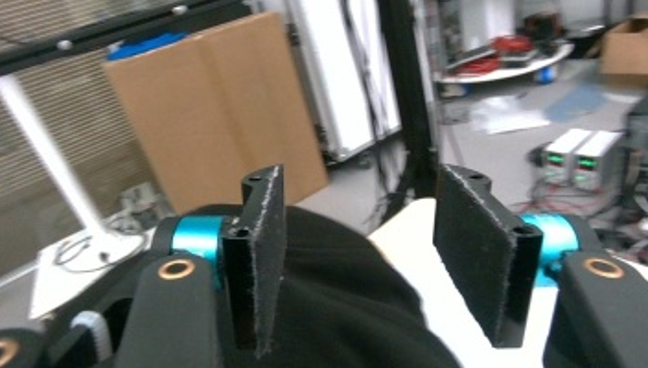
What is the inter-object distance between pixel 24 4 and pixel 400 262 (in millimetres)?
2321

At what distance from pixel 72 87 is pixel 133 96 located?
3.254 ft

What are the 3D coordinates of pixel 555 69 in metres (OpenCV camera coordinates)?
(1.501, -0.749, 2.586)

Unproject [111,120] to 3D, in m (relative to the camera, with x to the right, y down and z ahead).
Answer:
(-1.221, -0.366, 2.270)

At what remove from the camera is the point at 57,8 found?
1.992 meters

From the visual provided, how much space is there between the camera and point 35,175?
2191 mm

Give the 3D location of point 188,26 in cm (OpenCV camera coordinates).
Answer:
(-56.1, -65.3, 163.5)

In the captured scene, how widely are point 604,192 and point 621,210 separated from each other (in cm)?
14.6

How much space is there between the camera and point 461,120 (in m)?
2.378

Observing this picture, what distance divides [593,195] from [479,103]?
114.7 centimetres

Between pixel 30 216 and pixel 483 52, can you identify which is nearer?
pixel 30 216

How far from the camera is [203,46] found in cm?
153.0

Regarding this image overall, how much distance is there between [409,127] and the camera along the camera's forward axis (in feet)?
4.373

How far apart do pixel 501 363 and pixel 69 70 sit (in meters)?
2.433

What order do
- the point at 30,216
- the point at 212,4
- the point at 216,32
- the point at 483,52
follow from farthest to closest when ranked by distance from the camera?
the point at 483,52 > the point at 30,216 > the point at 216,32 > the point at 212,4

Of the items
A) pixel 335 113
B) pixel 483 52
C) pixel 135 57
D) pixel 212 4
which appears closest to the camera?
pixel 212 4

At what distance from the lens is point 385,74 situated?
1.312 meters

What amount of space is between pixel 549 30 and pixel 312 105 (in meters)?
1.937

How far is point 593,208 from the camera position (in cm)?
143.7

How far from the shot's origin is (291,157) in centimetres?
188.7

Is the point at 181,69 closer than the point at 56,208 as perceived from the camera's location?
Yes

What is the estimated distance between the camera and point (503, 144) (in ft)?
6.618

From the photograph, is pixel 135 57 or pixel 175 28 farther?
pixel 175 28
